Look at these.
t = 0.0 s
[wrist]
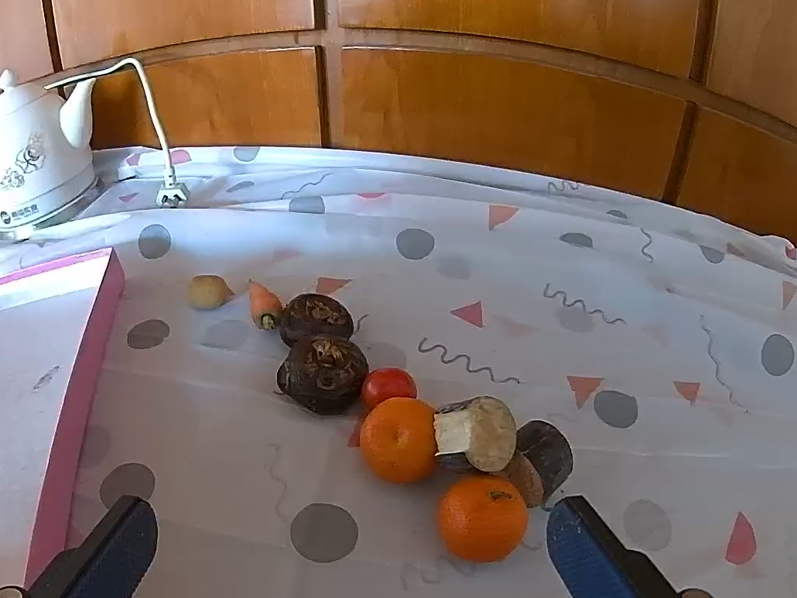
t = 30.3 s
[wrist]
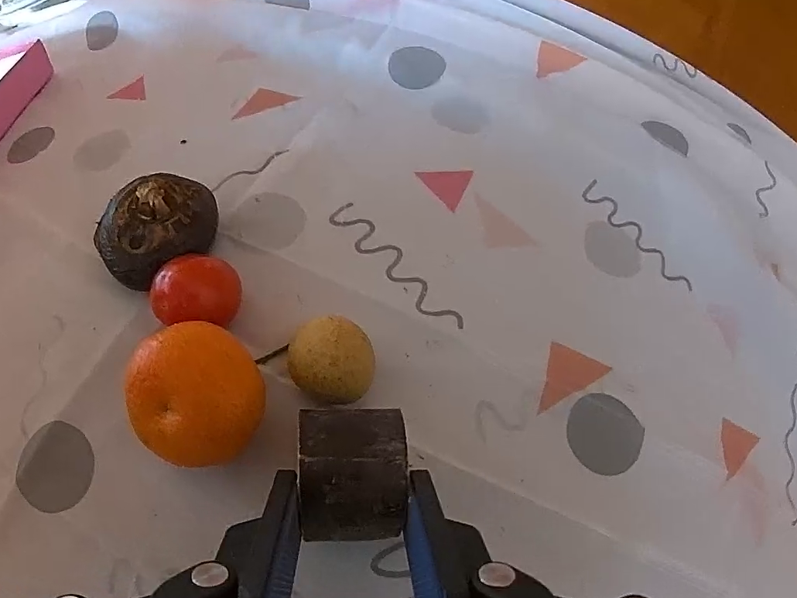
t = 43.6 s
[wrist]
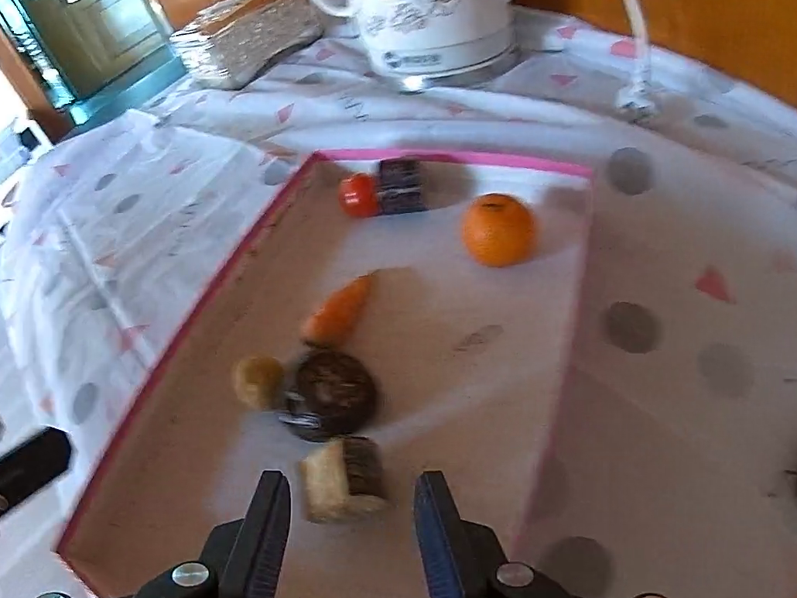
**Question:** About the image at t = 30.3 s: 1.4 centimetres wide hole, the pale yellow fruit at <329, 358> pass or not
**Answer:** no

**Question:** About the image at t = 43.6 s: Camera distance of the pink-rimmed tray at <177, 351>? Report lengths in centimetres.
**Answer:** 24.9 centimetres

